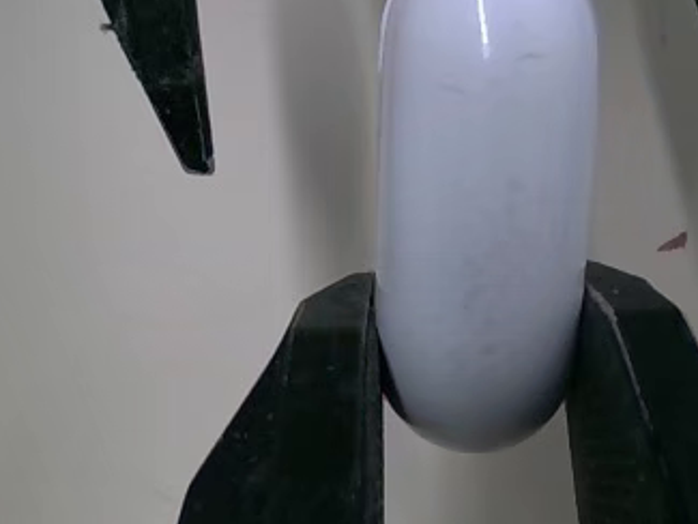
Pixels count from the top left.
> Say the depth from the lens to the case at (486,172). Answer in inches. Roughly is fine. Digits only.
3
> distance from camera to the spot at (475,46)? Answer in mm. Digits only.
71
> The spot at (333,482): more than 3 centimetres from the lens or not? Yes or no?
yes
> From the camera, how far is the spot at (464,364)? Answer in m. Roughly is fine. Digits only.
0.08
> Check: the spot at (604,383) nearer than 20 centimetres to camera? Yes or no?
yes
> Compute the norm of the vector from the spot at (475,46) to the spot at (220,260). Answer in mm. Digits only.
114
